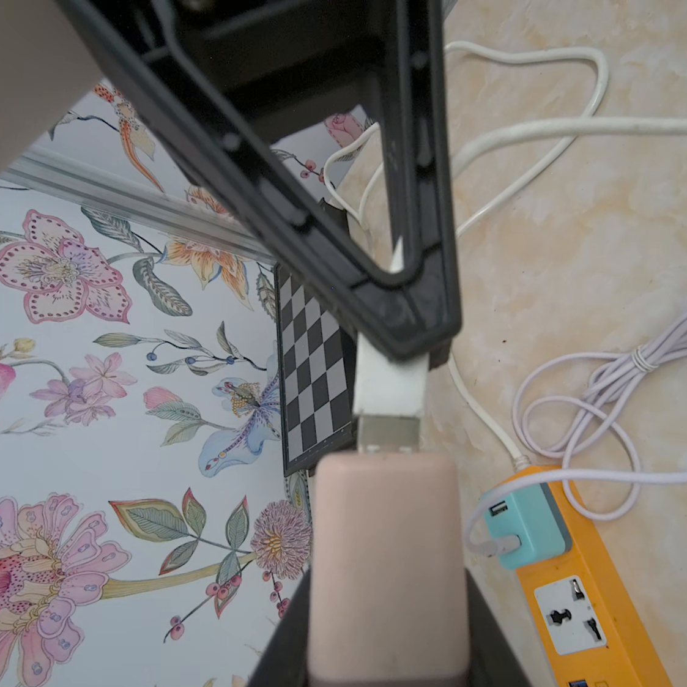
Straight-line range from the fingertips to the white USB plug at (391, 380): 5.1 cm.
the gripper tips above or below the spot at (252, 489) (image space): Below.
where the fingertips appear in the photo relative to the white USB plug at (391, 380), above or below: Below.
